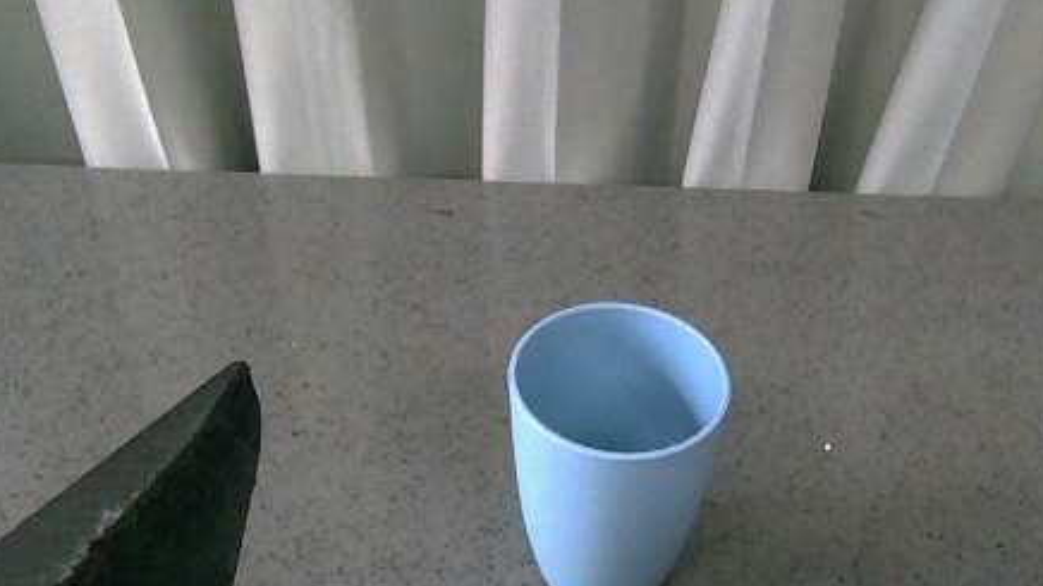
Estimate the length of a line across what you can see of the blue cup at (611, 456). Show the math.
Real span ≈ 6.8 cm
Endpoints: (517, 465), (713, 448)
Span in the image = √((713 - 517)² + (465 - 448)²) = 197 px
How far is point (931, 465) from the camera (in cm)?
45.1
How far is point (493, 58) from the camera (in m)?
0.610
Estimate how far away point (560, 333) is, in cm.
37.2
